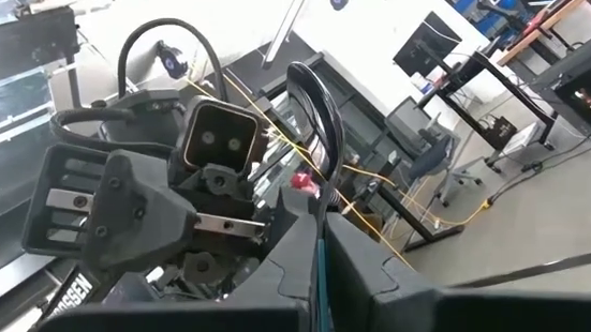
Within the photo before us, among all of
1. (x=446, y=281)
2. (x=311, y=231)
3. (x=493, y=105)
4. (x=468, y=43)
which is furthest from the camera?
(x=493, y=105)

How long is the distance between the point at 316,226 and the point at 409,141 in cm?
407.3

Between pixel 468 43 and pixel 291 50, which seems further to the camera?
pixel 291 50

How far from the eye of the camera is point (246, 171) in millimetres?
255

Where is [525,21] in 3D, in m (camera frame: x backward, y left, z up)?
(-3.222, -2.101, 1.322)

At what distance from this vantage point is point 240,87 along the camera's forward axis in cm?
411.5

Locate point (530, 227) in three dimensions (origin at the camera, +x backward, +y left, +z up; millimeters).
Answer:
(-2412, -1615, -425)

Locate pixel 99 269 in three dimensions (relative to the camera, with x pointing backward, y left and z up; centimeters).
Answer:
(-17.1, 10.0, -5.3)

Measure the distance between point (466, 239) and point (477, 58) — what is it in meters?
1.646

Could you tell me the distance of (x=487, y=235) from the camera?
279.1 centimetres

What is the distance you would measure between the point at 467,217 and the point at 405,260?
2.520ft

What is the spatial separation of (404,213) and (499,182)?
929 mm

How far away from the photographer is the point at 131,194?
0.179 meters

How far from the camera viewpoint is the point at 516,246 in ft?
7.743

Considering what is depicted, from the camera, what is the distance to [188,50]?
3422 millimetres

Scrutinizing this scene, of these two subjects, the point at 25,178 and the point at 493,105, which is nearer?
the point at 25,178

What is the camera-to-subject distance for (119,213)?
176 mm

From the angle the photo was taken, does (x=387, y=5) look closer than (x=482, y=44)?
No

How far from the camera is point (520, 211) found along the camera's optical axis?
2.675 meters

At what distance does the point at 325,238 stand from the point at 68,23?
253.0 cm

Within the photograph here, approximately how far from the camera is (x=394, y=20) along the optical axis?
4.194 metres

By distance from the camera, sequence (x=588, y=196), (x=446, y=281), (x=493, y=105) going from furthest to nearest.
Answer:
(x=493, y=105) > (x=446, y=281) > (x=588, y=196)

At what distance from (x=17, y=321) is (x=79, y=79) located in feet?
6.641
